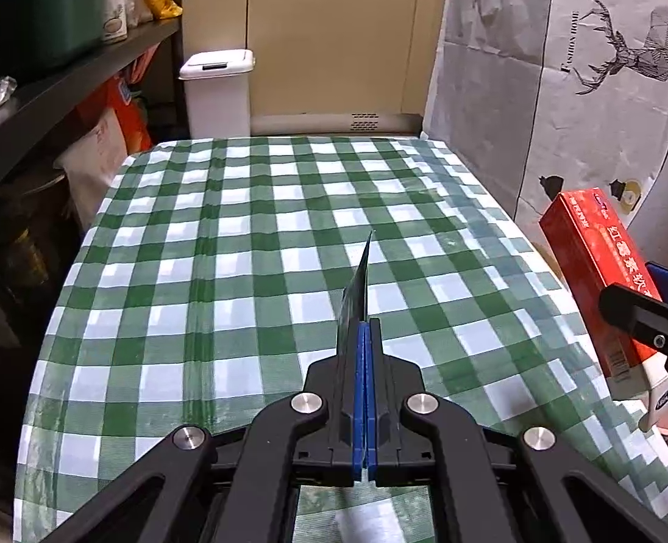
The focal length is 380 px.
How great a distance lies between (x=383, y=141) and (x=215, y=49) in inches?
30.57

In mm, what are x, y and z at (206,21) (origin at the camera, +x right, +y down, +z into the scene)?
(-401, -729, 894)

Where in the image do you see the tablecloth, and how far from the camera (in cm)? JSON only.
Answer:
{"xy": [218, 264], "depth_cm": 32.4}

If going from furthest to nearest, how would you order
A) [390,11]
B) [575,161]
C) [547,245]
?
[390,11] > [547,245] > [575,161]

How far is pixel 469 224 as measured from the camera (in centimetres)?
38.4

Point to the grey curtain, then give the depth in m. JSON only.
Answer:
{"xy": [608, 38], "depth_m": 0.401}

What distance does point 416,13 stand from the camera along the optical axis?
0.991 m

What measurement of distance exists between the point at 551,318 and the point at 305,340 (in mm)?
209

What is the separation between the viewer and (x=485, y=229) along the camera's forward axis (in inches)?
14.94

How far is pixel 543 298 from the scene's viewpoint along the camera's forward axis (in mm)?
305

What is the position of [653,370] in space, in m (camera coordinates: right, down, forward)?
(0.135, 0.048, 0.114)

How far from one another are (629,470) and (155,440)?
0.319 metres

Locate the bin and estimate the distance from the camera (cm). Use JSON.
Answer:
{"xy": [217, 93], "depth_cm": 85.1}

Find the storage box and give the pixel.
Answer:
[41,8]

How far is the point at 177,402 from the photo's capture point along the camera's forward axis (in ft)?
0.734

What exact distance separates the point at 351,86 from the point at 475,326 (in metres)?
1.107

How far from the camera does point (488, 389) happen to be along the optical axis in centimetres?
24.0

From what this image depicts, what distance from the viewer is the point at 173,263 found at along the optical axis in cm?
32.2

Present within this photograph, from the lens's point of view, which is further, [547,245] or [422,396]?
[547,245]

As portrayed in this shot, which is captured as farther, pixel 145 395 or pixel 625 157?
pixel 625 157

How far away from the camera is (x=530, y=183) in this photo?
2.312 feet
